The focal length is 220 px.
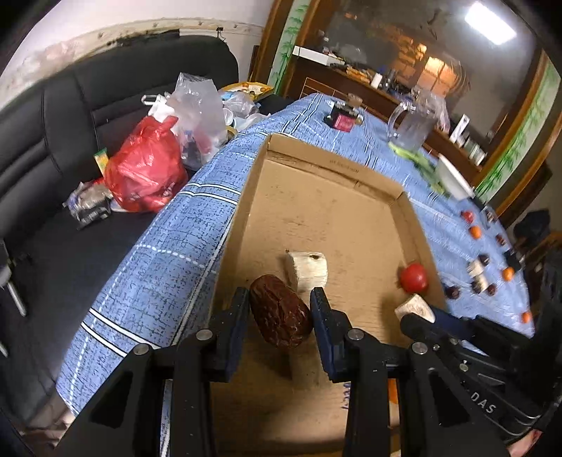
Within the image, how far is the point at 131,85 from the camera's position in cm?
54.5

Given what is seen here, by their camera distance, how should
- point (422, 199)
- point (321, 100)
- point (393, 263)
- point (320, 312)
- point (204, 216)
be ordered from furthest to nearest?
point (321, 100) > point (422, 199) > point (393, 263) > point (204, 216) > point (320, 312)

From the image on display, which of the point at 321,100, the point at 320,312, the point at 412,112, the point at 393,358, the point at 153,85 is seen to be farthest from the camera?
the point at 153,85

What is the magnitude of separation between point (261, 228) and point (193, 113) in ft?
1.80

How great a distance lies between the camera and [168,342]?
11.2 centimetres

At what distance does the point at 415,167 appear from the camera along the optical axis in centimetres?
44.9

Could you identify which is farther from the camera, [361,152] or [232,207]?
[361,152]

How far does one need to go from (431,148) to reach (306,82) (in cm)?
77.4

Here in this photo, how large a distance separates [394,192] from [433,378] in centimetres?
27.3

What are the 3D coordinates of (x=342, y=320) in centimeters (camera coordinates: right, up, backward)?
(2.8, -3.7, -8.9)

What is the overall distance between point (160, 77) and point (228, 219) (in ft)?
3.08

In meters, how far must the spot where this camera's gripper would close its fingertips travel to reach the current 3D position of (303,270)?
0.02

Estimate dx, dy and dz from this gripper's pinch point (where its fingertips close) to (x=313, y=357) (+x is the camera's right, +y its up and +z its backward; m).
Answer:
(0.024, -0.051, -0.004)

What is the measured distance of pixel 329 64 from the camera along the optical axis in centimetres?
83.7

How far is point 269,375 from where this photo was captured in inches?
4.71

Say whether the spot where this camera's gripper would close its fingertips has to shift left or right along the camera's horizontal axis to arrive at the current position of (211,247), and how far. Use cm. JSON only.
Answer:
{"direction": "left", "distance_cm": 5.4}

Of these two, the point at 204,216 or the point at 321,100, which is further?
the point at 321,100

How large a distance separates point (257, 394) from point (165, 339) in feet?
0.22

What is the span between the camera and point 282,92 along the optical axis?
113.9 centimetres

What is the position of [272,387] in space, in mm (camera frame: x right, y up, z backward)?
(-5, -98, -115)

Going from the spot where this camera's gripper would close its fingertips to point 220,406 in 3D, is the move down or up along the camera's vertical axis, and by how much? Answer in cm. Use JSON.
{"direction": "down", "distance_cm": 6.9}

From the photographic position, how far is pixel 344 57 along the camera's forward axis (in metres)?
0.93

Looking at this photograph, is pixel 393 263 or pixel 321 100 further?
pixel 321 100

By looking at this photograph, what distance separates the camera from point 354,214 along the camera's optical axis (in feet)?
0.81

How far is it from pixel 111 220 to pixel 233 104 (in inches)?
26.58

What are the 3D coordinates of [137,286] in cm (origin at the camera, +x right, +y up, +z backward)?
(-10.3, -3.6, -12.9)

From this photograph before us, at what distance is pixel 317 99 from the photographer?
522 millimetres
